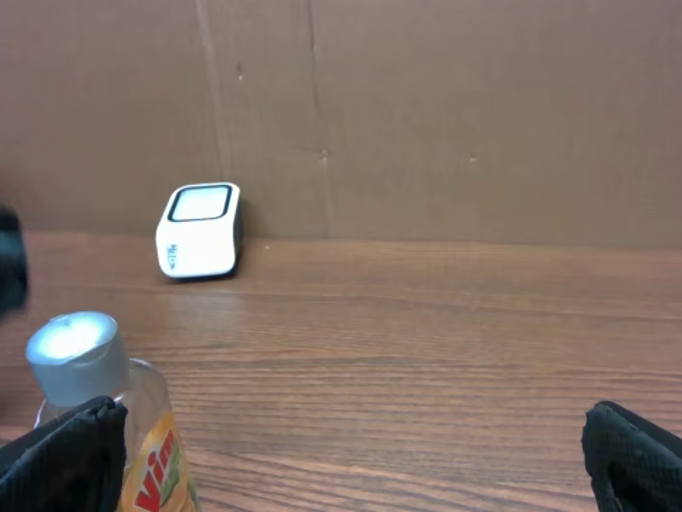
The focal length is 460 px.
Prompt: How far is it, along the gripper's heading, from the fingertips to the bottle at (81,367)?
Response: 0.062 m

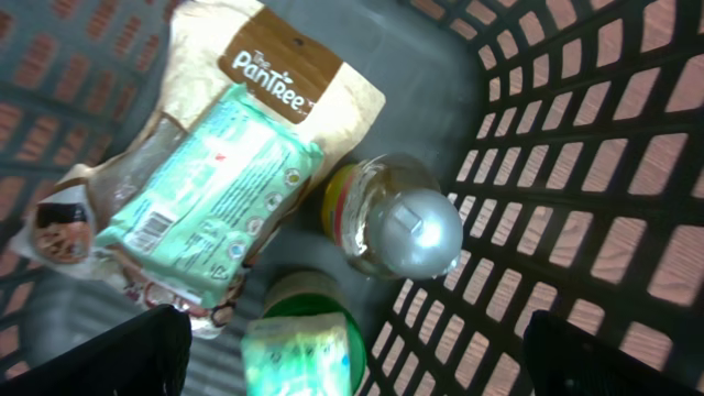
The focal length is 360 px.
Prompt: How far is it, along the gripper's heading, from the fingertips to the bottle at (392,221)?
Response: 0.033 m

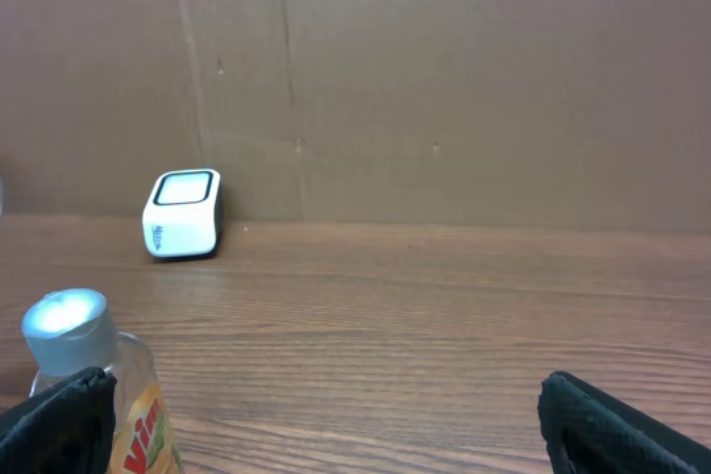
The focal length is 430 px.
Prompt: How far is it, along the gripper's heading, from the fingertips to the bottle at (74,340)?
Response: 0.063 m

